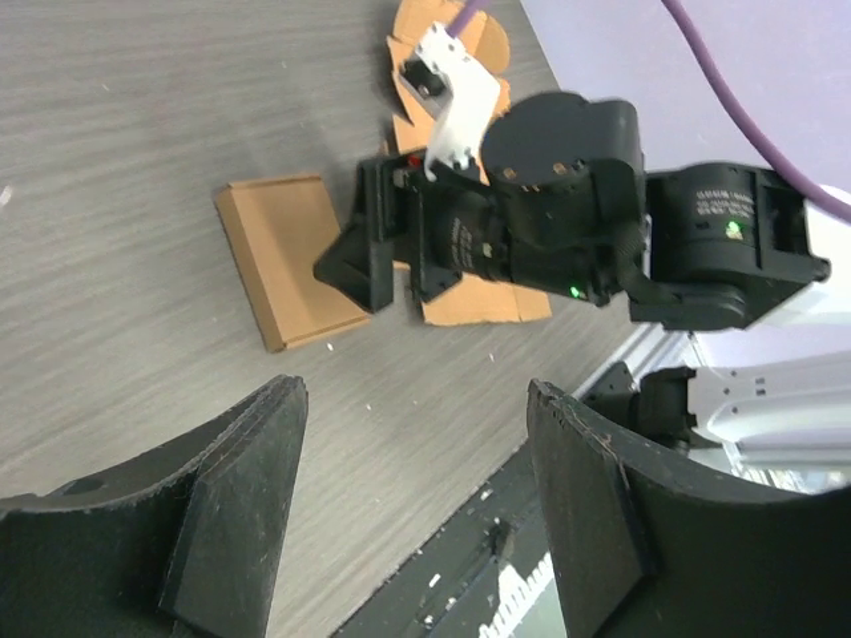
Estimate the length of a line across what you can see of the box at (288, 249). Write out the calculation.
Real size ≈ 13.1 cm
Opposite edges: (266, 179), (316, 338)
Size in pixels = √((316 - 266)² + (338 - 179)²) = 167 px
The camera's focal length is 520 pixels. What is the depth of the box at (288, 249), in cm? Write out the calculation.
Depth = focal length × real size / size in pixels = 520 × 13.1 / 167 = 40.8 cm
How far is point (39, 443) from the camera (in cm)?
31.2
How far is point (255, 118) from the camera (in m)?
0.444
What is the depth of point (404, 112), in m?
0.549
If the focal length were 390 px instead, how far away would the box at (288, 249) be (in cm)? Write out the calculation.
Depth = focal length × real size / size in pixels = 390 × 13.1 / 167 = 30.6 cm
